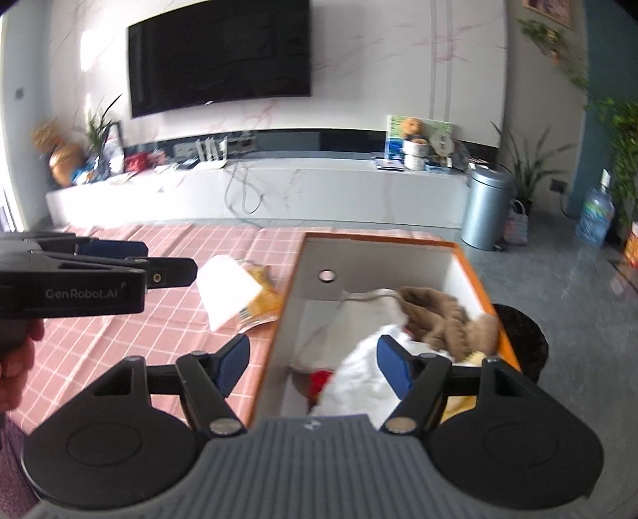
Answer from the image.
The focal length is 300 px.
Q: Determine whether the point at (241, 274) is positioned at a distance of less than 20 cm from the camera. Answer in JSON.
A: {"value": false}
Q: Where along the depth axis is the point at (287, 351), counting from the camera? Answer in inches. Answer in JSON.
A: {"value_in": 12.2}
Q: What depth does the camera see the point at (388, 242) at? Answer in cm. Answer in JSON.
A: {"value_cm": 38.1}
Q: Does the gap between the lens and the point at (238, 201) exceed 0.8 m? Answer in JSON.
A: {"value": true}
